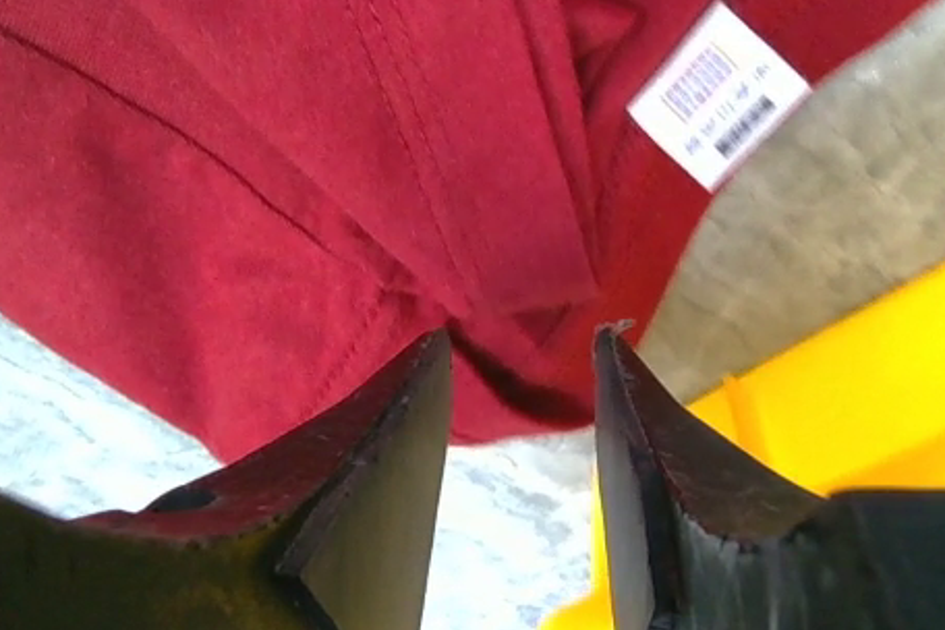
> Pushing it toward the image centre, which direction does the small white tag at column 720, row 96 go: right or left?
left
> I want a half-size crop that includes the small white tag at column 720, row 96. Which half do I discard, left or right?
left
